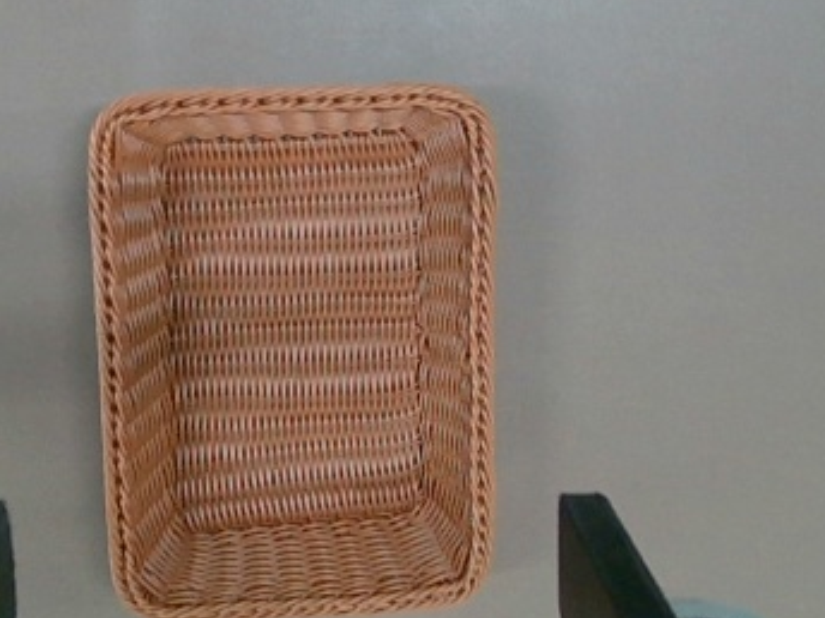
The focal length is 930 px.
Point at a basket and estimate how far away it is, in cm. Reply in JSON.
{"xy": [291, 238], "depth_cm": 61.4}
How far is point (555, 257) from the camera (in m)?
0.629
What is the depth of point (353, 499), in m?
0.644
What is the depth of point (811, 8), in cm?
61.6
